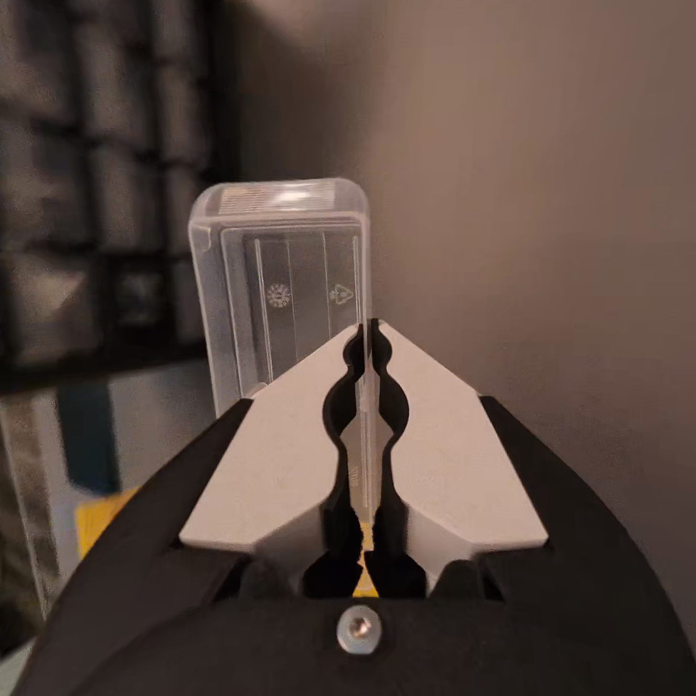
Q1. Compute the depth of pixel [682, 200] in camera coordinates.
A1. About 182 millimetres

Q2. Compute the depth of pixel [364, 200] in camera coordinates.
A2. About 128 millimetres

Q3. Compute the depth of pixel [689, 502] in camera coordinates.
A3. About 195 millimetres

